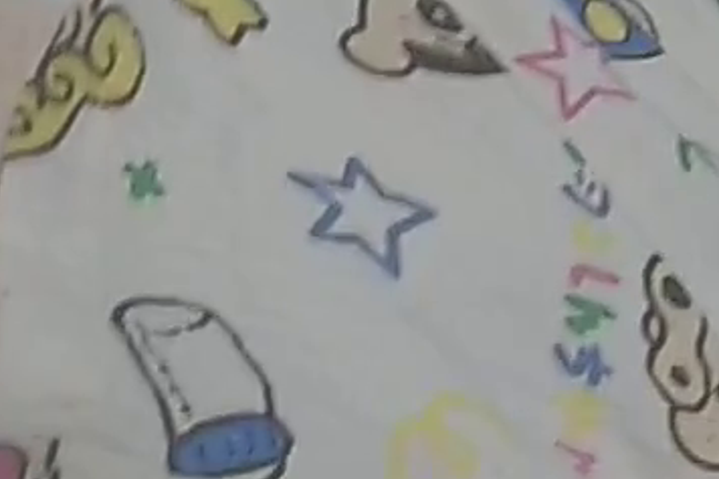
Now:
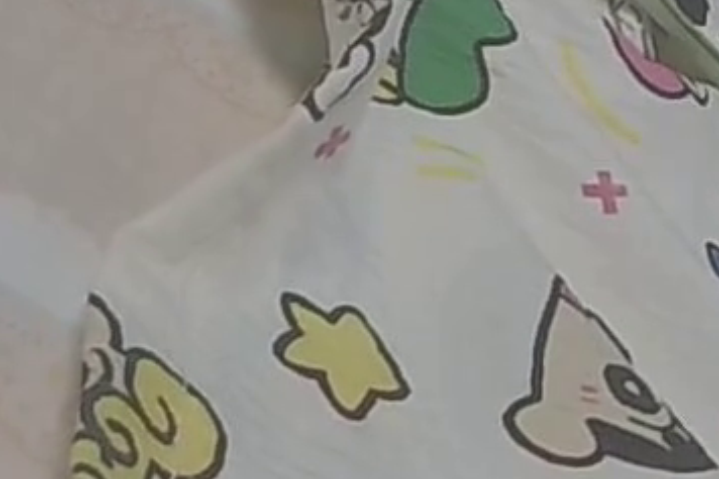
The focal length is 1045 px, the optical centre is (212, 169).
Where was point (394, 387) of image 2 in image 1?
[257, 19]
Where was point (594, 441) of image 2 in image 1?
[408, 57]
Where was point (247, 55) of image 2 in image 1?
out of view
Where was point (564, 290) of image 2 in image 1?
out of view
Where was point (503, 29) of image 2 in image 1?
out of view
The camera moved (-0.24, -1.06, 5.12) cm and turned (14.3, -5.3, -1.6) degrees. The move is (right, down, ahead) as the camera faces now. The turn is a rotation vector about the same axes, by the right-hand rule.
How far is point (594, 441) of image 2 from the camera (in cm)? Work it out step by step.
Same point in image 1: (408, 57)
Lens distortion: too large to triangulate
Depth by eye ≈ 14.2 cm
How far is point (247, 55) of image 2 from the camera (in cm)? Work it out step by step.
Same point in image 1: out of view, so can't triangulate
Depth by eye ≈ 17.9 cm
